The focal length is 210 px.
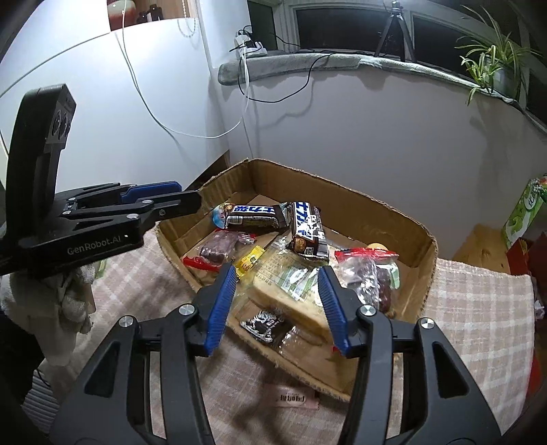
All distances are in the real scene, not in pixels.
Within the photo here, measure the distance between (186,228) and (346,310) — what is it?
0.227 m

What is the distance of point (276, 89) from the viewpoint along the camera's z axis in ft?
1.748

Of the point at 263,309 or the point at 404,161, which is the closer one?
the point at 263,309

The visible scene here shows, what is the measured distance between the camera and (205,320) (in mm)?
72

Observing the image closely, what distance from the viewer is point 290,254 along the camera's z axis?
0.195 m

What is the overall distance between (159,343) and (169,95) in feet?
1.956

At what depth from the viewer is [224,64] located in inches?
20.56

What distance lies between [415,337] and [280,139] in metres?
0.662

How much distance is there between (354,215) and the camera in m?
0.227

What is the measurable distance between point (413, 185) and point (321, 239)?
0.533m

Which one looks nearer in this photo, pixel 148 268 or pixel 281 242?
pixel 281 242

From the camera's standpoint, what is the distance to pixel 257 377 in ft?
0.494

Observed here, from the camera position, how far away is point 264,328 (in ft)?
0.573

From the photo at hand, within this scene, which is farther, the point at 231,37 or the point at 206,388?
the point at 231,37

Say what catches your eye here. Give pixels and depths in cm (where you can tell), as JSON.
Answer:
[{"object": "clear-wrapped bread pack", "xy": [291, 294]}, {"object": "checked cloth", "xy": [479, 308]}, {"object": "pink snack packet", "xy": [294, 399]}, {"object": "shallow cardboard box", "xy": [373, 209], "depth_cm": 20.6}]

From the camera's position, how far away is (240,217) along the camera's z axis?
0.243m

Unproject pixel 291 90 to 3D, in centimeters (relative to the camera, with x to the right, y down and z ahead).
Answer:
(4.5, -35.4, 52.0)

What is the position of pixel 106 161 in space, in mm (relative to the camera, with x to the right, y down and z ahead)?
(-379, -124, 348)
